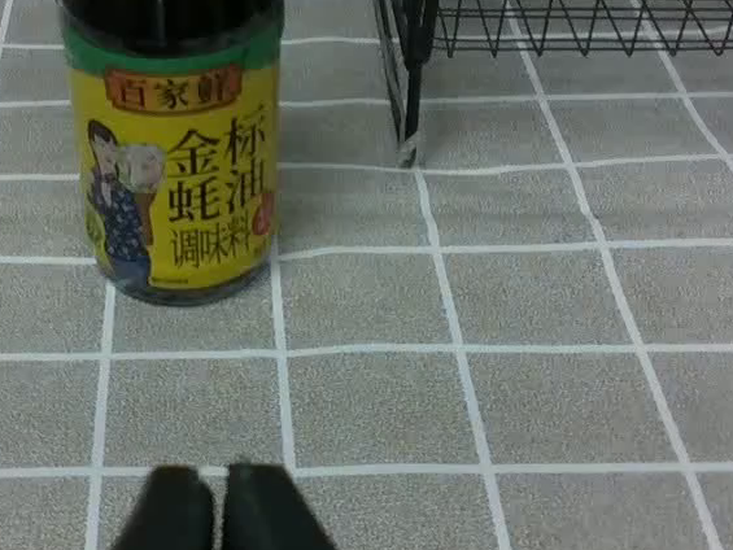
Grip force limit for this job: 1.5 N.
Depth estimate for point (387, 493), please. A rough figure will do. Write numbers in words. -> Twenty-nine centimetres
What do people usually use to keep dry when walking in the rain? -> An umbrella or raincoat
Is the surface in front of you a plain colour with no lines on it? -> No, it is grey with a grid of white lines.
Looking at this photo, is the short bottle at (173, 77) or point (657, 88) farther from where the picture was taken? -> Point (657, 88)
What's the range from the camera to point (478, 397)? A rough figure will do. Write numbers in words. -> Thirty-two centimetres
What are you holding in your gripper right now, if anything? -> You aren't holding anything that can be seen.
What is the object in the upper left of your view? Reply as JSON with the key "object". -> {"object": "bottle with a yellow and green label"}
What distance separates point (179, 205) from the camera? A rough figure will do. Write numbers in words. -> Thirty-one centimetres
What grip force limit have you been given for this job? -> The grip force limit is 1.5 N.
